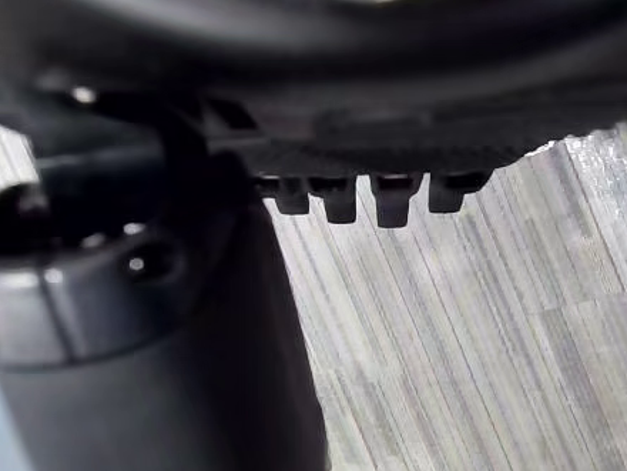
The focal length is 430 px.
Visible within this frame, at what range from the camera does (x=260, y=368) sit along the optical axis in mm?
63

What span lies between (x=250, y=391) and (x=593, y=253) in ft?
2.346

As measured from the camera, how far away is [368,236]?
803 millimetres

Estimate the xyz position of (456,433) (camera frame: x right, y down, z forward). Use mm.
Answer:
(282, 389, 819)

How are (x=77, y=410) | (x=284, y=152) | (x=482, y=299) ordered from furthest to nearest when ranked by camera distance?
(x=482, y=299) > (x=284, y=152) > (x=77, y=410)

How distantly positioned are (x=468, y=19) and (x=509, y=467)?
936 millimetres

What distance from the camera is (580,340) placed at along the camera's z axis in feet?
2.208

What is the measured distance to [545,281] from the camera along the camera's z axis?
677 mm

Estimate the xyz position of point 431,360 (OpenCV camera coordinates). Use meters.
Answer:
(0.225, 0.240, 0.807)

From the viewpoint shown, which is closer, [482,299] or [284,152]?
[284,152]

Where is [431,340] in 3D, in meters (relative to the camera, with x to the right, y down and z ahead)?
(0.222, 0.199, 0.797)

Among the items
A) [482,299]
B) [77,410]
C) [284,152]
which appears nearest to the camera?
[77,410]

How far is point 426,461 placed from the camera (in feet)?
2.851

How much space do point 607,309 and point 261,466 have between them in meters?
0.743

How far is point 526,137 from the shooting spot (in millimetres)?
71

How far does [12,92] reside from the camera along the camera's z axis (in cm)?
5.4

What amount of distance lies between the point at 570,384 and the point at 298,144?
2.640 ft

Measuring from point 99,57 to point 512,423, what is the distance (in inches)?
34.92

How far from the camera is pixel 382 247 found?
0.797m

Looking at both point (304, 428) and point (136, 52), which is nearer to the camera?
point (136, 52)

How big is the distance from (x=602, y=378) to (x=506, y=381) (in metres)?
0.146

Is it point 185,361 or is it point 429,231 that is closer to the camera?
point 185,361

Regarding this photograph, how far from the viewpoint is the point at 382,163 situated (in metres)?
0.080
